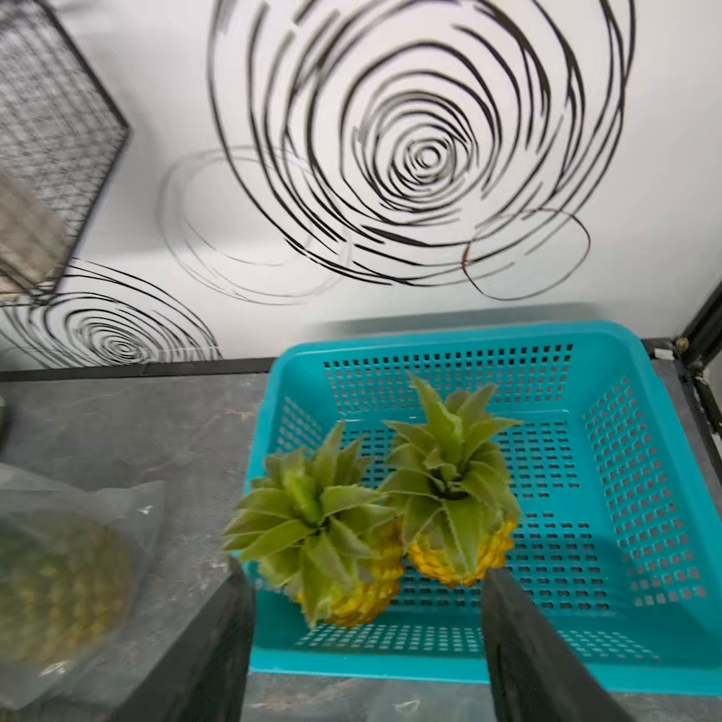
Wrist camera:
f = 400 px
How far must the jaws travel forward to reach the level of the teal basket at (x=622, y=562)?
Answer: 7.2 in.
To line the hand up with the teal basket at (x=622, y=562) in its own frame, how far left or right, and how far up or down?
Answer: Right: 8.8 in; down: 8.7 in.
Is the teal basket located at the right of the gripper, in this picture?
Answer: Yes.
